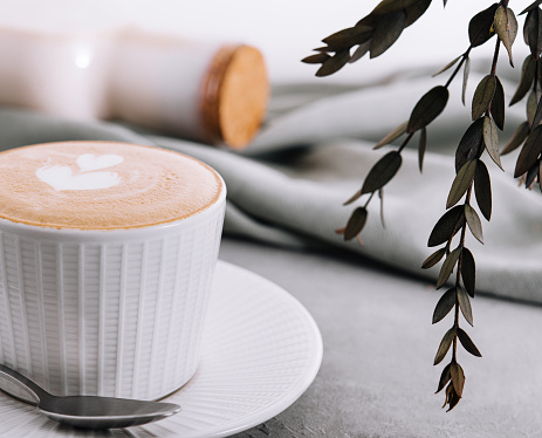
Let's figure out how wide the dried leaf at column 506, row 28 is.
0.7 cm

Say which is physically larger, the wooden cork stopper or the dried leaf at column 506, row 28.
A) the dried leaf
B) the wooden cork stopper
B

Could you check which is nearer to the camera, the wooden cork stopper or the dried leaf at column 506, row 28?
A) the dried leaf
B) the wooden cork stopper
A

